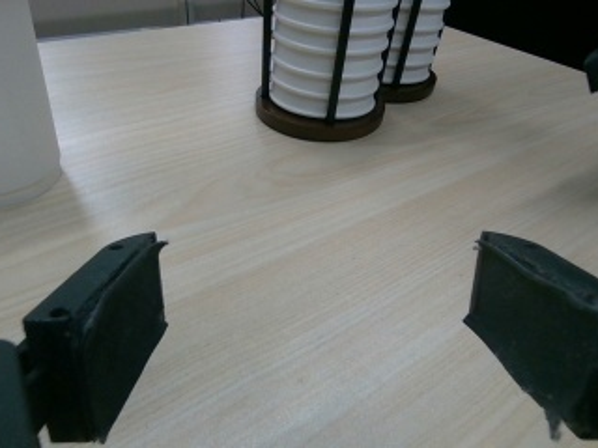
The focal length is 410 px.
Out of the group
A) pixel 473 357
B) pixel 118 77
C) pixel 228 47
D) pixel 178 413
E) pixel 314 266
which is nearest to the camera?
pixel 178 413

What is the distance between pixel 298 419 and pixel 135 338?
0.089m

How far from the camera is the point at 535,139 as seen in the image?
1.101ft

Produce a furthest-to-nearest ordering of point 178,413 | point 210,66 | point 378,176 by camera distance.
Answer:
point 210,66
point 378,176
point 178,413

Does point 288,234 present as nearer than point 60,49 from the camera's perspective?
Yes

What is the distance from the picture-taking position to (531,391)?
0.081 metres

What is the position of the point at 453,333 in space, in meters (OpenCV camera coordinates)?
(0.069, 0.049, 0.184)

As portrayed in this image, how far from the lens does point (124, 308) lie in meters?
0.077

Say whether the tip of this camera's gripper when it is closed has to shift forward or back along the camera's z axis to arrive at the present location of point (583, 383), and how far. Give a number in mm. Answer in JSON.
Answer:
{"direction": "back", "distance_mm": 45}

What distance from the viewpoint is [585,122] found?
36.7cm

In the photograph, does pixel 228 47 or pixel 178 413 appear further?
pixel 228 47

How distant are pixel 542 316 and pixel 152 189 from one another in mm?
220

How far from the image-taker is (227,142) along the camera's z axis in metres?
0.295

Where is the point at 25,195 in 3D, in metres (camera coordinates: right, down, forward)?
(-0.157, -0.017, 0.226)

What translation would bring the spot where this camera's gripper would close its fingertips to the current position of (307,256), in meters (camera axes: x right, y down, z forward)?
(-0.002, 0.010, 0.100)

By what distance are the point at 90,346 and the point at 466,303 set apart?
177mm

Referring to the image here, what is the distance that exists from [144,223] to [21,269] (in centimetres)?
6.2

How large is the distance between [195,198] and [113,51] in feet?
0.923

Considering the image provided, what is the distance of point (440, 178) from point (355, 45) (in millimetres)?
106

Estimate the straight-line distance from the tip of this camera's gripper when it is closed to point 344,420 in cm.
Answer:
7.6

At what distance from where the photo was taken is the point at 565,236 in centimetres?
24.4

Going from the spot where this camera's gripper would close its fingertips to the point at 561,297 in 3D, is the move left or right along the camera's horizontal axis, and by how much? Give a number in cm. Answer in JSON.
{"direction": "right", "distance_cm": 4.1}

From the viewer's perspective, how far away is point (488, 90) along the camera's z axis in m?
0.407

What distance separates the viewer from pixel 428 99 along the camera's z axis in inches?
15.02

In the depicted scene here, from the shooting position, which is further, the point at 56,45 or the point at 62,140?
the point at 56,45

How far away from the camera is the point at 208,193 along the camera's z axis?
24.8cm

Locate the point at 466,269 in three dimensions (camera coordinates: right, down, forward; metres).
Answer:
(0.088, 0.024, 0.216)
